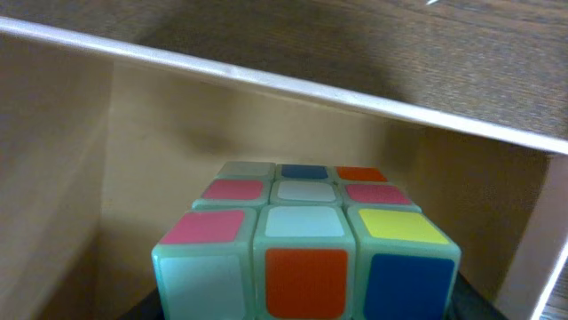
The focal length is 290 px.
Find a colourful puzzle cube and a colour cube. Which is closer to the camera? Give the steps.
Colourful puzzle cube: at (409, 254), depth: about 5.9 cm
Colour cube: at (293, 192), depth: about 8.3 cm
Compare the depths: 5.9 < 8.3
Closer to the camera: colourful puzzle cube
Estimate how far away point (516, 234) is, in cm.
7.7
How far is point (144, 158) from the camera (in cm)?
17.8
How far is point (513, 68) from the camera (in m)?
0.150
